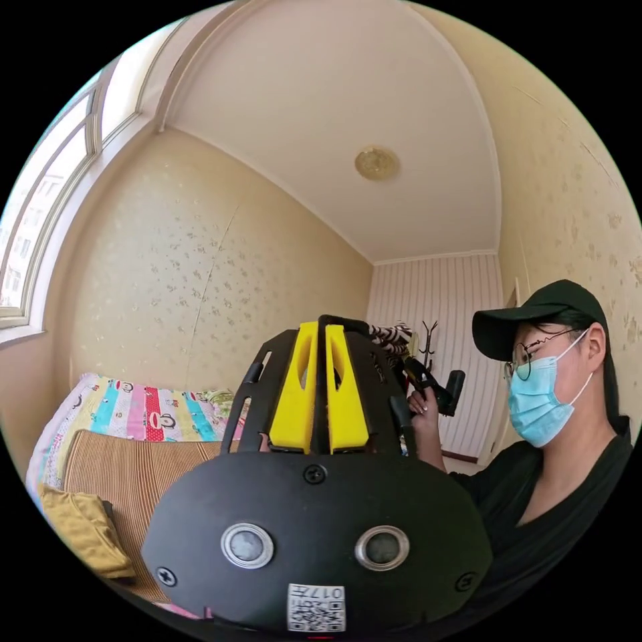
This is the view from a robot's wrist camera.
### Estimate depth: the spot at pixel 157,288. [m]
1.238m

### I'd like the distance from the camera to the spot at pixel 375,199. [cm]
182.1cm

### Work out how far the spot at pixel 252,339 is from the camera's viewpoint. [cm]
191.5cm

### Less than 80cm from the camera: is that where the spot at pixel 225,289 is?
no

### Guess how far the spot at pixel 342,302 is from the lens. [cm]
282.7cm

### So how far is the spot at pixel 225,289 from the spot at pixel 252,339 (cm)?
58.2cm

